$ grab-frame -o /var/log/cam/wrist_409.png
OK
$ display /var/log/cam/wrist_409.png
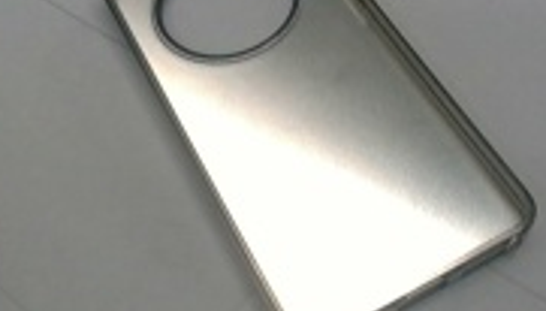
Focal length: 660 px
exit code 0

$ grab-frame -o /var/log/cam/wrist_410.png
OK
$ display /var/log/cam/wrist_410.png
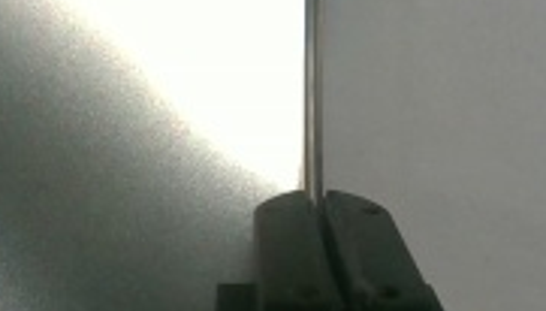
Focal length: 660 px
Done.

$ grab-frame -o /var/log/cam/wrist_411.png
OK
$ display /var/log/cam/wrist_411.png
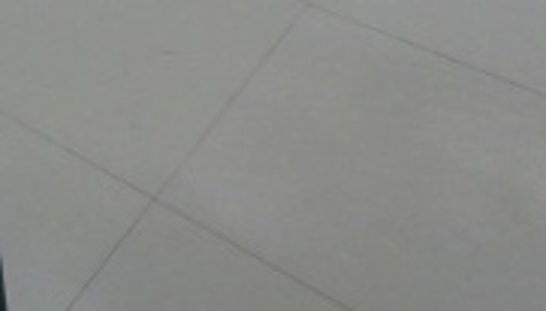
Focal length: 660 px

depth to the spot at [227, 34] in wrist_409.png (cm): 24.3
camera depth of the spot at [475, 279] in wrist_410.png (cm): 12.4
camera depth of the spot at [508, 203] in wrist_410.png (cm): 12.8
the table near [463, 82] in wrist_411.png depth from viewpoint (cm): 22.0
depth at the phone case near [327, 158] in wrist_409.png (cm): 21.1
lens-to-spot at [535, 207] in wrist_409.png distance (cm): 18.8
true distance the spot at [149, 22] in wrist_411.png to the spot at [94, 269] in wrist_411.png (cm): 9.9
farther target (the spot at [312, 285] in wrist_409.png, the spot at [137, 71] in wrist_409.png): spot at [137, 71] in wrist_409.png
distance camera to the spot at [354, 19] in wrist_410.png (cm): 13.9
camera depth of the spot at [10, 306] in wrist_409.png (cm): 20.0
